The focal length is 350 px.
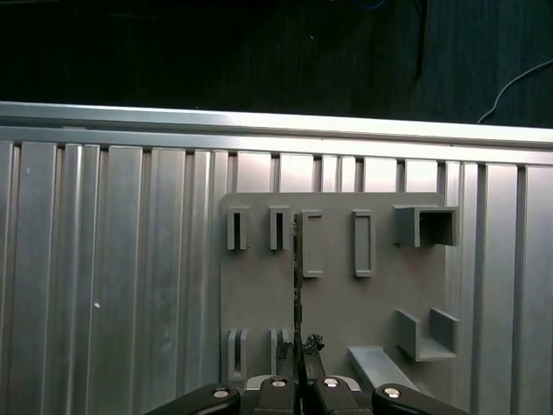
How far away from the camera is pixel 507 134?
0.33m

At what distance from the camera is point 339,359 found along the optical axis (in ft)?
1.03

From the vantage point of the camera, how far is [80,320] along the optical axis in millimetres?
311

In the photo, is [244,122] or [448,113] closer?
[244,122]

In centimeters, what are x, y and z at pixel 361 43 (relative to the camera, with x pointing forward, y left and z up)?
(118.7, -29.1, 56.1)

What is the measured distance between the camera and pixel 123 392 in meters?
0.31

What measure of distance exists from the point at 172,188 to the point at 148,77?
0.99 m

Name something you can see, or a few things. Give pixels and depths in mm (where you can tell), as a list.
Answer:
- fixture plate (381, 296): 317 mm
- ram (297, 270)

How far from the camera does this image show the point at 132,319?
313 millimetres

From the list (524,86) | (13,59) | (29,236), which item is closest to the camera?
(29,236)

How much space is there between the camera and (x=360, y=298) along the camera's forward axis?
12.44 inches

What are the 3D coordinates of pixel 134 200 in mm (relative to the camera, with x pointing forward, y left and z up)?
(316, 130, 6)

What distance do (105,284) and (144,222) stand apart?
0.217 ft

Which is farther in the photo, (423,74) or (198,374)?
(423,74)

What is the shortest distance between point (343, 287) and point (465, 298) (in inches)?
4.69

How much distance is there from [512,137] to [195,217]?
0.31 meters

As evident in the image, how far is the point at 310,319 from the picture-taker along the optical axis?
0.31 metres

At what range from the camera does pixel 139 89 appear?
1147mm
